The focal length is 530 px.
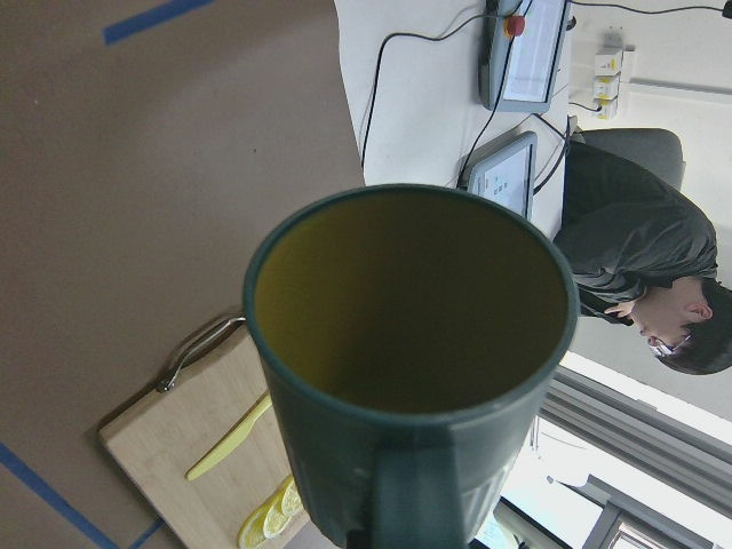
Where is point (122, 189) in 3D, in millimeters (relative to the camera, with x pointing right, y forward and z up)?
(-177, 387, 64)

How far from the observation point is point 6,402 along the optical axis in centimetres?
37.6

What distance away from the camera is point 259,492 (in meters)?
0.599

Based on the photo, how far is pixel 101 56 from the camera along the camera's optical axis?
34.7 cm

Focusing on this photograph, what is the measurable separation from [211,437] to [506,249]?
1.455 ft

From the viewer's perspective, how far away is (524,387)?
108mm

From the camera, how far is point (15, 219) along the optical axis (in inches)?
13.44

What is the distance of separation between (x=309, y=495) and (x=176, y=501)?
0.431 m

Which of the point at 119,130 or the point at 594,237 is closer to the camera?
the point at 119,130

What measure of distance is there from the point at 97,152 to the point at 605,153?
136.4 cm

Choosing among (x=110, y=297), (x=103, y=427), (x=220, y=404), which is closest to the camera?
(x=110, y=297)

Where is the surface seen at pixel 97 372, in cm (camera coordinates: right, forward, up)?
(-21.3, 42.0, -7.5)

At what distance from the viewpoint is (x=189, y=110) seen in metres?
0.403

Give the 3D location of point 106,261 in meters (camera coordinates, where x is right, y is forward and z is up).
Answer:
(-0.193, 0.396, 0.012)

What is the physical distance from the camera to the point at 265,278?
14.1cm

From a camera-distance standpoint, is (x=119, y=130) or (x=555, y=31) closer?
(x=119, y=130)

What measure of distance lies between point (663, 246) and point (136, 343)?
125.4cm

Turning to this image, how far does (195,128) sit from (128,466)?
28.8 cm

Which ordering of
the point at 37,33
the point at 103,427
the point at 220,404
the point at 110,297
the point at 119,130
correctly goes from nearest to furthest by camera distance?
the point at 37,33, the point at 119,130, the point at 110,297, the point at 103,427, the point at 220,404

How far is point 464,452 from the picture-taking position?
4.25 inches

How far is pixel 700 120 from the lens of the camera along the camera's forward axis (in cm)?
211.8

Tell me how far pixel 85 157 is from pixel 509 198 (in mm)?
799

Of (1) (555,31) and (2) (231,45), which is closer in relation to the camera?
(2) (231,45)
